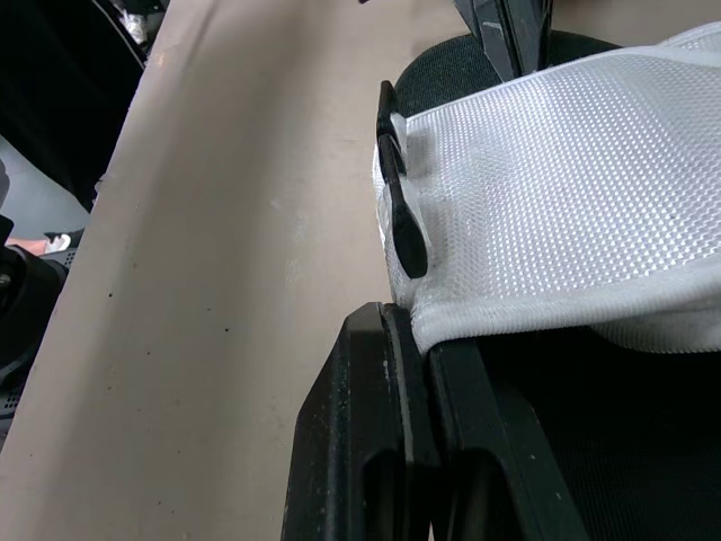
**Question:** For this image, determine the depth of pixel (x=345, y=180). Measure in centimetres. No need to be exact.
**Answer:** ~18 centimetres

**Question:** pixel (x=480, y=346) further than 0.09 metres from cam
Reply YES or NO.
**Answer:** NO

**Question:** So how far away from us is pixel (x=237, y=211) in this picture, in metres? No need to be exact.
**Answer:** ~0.19 metres

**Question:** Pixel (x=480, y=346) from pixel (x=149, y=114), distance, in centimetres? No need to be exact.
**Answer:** ~24 centimetres

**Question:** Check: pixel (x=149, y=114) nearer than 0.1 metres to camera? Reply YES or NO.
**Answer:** NO

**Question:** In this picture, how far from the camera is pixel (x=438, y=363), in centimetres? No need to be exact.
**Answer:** ~6 centimetres

